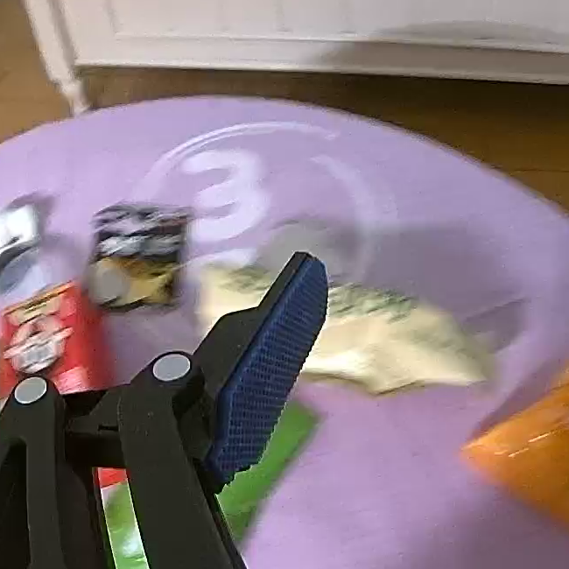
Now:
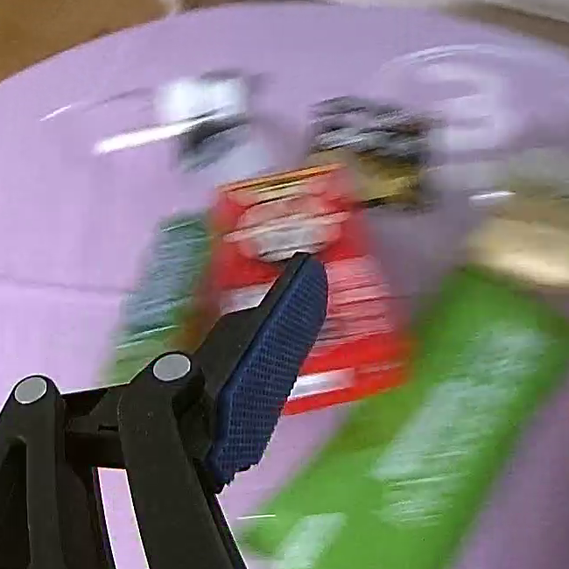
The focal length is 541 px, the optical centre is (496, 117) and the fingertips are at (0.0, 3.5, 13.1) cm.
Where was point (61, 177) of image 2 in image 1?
out of view
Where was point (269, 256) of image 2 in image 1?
[24, 370]
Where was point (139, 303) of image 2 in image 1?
out of view
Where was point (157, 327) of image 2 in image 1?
out of view
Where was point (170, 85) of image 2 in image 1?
out of view
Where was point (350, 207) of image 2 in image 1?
[77, 322]
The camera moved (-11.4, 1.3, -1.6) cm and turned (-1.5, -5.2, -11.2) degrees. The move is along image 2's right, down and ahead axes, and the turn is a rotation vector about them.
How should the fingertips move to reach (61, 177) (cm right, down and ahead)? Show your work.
In image 1: out of view, so can't triangulate
Depth ≈ 19.9 cm
Right of the camera ≈ -21.2 cm
Down from the camera ≈ 2.9 cm
Offset = (right, down, depth) - fingertips = (-21.2, 2.9, 19.9) - (0.0, 3.5, 13.1) = (-21.2, -0.6, 6.8) cm
Is that point where the fingertips would close? no
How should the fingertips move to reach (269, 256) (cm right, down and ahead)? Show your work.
In image 1: (24, 370)
Lens distortion: too large to triangulate
Depth ≈ 16.9 cm
Right of the camera ≈ -7.8 cm
Down from the camera ≈ 4.8 cm
Offset = (right, down, depth) - fingertips = (-7.8, 4.8, 16.9) - (0.0, 3.5, 13.1) = (-7.8, 1.3, 3.8) cm
Is that point where the fingertips would close? no
